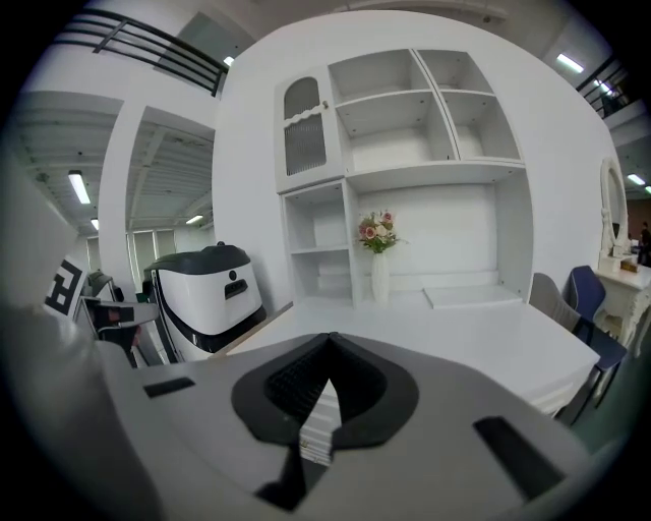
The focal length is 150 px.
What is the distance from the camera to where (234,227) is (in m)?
1.123

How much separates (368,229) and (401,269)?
1.117ft

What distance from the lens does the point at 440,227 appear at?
63.2 cm

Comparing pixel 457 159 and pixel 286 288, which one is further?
pixel 286 288

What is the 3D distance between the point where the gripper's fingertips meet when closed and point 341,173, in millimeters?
535

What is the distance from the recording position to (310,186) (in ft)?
1.848

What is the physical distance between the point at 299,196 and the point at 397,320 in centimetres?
62.0

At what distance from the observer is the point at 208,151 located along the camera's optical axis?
64.55 inches

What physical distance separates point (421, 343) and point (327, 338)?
378mm

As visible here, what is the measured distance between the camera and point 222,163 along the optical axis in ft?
3.587

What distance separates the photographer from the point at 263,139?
89.0cm

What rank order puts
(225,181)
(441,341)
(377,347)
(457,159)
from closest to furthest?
1. (377,347)
2. (441,341)
3. (457,159)
4. (225,181)

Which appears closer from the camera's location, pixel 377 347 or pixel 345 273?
pixel 377 347

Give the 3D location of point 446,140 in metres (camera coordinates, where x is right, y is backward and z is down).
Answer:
(0.420, -0.395, -0.437)

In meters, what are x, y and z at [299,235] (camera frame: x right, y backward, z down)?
(-0.146, -0.718, -0.122)

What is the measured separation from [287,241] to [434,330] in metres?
0.622

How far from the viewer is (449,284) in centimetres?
63.5

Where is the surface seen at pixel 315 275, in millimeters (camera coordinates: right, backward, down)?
(-81, -854, 78)

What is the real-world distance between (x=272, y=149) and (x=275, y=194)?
0.337 m

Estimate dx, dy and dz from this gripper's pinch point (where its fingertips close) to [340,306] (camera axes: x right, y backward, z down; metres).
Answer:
(0.049, -0.523, 0.138)

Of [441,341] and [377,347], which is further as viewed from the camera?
[441,341]

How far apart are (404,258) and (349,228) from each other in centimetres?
36.5

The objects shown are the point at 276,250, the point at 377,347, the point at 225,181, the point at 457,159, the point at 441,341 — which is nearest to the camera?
the point at 377,347

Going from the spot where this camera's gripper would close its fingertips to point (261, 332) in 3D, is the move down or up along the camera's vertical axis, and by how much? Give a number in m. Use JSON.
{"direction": "down", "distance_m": 0.193}

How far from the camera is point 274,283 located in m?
1.051

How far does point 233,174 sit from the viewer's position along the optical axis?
41.38 inches

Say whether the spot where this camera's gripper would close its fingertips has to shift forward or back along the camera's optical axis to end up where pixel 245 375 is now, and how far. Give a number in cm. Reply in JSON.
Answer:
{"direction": "back", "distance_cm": 5.2}
